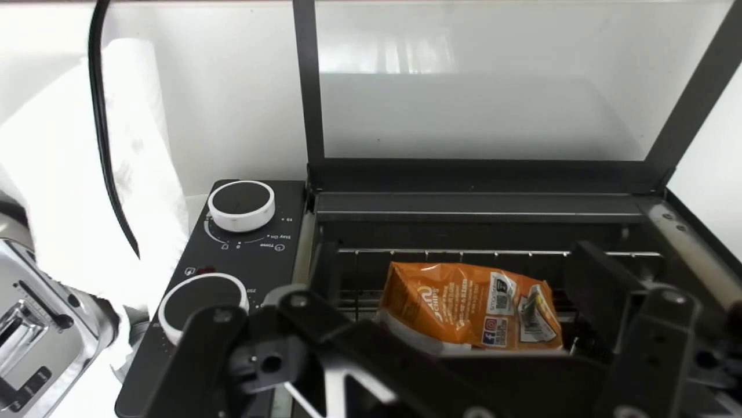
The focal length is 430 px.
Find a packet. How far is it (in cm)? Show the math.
Position in the image: (463, 302)
Edge pixels: (382, 293), (557, 318)
Apparent size = √((557 − 382)² + (318 − 293)²) = 177 px
True size ≈ 11.7 cm
Distance from the camera = focal length × true size ÷ apparent size = 430 × 11.7 ÷ 177 = 28.4 cm
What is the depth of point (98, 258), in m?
0.365
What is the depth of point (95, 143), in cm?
32.5
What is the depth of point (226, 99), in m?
0.324
